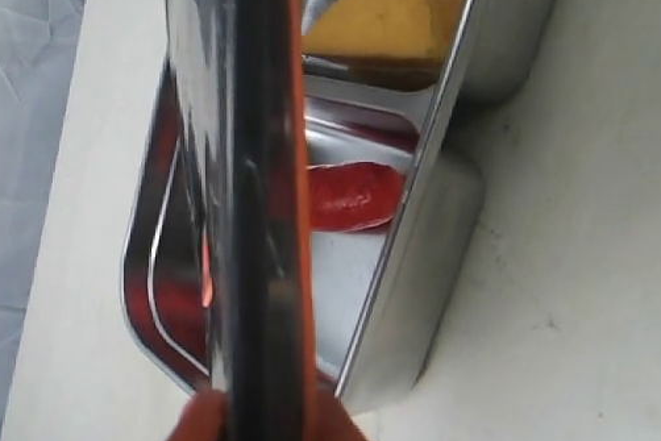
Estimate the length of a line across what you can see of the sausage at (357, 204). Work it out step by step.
Physical span ≈ 2.7 cm
Edges: (356, 163), (358, 231)
Span in pixels = √((358 − 356)² + (231 − 163)²) = 68 px
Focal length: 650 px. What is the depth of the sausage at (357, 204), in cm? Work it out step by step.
Depth = focal length × physical span / span in pixels = 650 × 2.7 / 68 = 25.8 cm
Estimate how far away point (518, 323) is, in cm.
22.6
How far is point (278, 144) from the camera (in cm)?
7.4
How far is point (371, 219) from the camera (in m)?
0.258
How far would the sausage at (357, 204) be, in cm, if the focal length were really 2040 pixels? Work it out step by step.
Depth = focal length × physical span / span in pixels = 2040 × 2.7 / 68 = 81.0 cm
